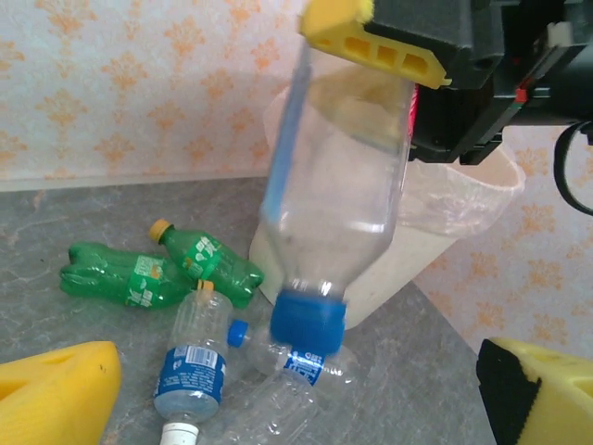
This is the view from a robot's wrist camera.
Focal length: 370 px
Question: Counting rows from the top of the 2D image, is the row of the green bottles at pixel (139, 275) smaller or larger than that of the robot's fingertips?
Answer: smaller

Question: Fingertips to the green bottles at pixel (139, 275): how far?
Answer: 34.5 centimetres

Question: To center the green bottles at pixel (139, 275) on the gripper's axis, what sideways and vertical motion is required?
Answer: left: 17.1 centimetres and down: 15.1 centimetres

